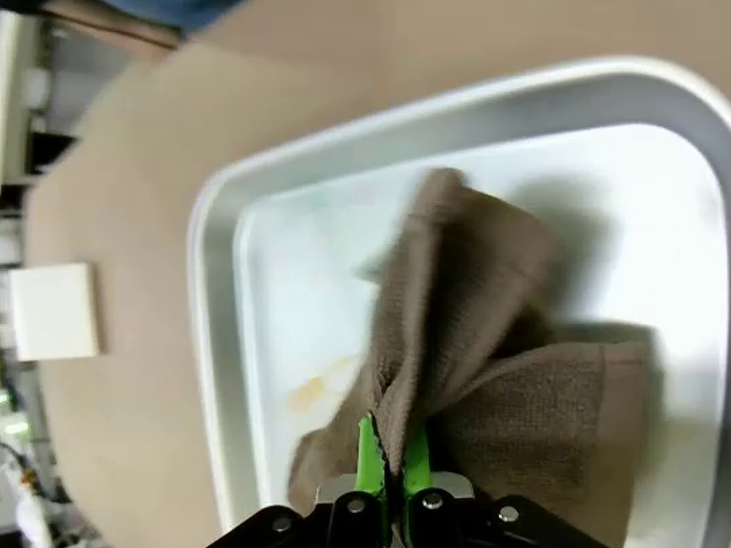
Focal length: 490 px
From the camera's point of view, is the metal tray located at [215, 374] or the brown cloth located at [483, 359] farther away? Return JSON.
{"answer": "metal tray"}
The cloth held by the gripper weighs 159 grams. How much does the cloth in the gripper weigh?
The cloth weighs 159 grams.
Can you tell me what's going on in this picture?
A gripper is holding a brown cloth over a shallow tray with a stained bottom, which sits on a tan surface.
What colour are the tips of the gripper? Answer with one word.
Green
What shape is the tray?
Rectangular with rounded corners
